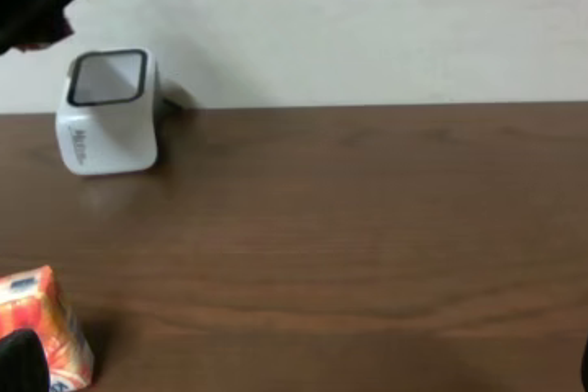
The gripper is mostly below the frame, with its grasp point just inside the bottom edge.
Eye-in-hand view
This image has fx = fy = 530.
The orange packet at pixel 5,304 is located 0.22 m from the end effector's fingertips.
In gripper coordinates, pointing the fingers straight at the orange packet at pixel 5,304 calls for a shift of 0.15 m left and 0.09 m down.
